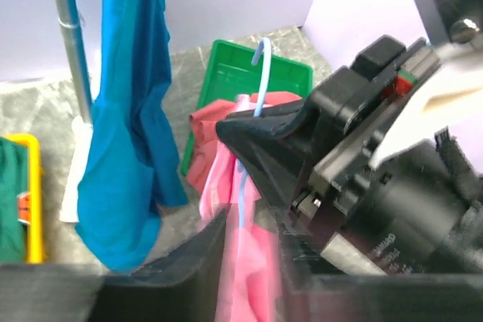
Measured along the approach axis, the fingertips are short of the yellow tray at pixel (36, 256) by 4.4 inches.
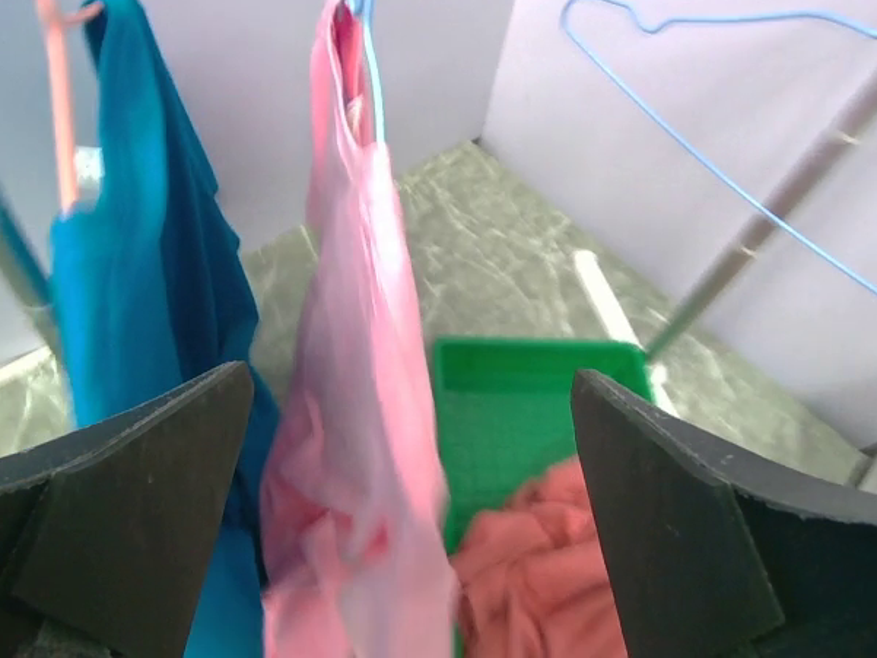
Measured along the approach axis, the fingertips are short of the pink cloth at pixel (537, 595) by 1.5 inches.
